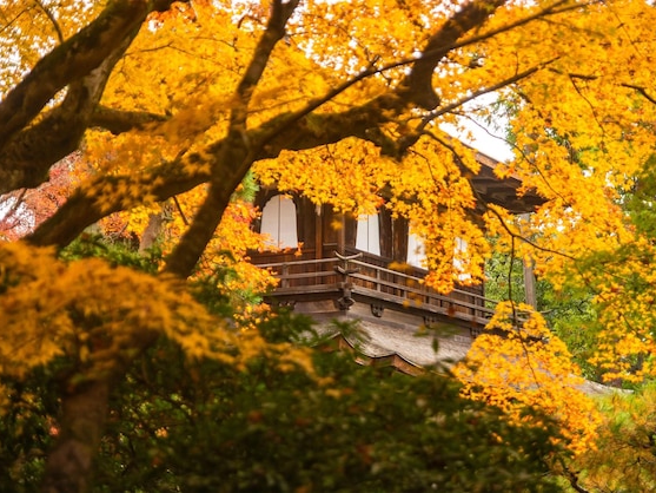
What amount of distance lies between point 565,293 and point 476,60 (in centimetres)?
1667

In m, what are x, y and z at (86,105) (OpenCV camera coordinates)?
(-2.30, -1.34, 9.62)

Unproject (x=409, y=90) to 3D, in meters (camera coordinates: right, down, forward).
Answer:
(0.79, -1.51, 9.77)

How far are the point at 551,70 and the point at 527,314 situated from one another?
1766 centimetres

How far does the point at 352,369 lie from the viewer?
21.4 ft

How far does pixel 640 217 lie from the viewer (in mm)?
15399

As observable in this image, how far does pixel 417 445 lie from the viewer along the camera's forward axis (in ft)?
20.3

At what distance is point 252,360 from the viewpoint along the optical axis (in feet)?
22.0

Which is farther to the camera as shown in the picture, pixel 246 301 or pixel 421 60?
pixel 246 301

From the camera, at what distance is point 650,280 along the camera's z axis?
619 inches

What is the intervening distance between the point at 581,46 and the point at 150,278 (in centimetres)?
605

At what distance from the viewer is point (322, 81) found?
11243mm

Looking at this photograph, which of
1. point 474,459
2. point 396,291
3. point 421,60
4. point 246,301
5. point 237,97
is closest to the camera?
point 474,459

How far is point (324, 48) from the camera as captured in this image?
41.6 feet

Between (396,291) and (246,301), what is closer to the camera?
(246,301)

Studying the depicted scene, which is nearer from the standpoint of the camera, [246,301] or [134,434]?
[134,434]

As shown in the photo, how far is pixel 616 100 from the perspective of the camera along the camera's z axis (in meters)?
12.9

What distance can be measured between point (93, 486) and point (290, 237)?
1593cm

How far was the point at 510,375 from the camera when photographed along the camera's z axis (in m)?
14.6

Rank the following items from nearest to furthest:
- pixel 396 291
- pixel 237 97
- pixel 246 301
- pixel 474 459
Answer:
pixel 474 459, pixel 237 97, pixel 246 301, pixel 396 291

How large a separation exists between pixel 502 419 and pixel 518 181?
1853cm

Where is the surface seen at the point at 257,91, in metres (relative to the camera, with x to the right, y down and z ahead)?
(-0.58, -1.28, 8.33)

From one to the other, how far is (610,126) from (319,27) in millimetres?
4455
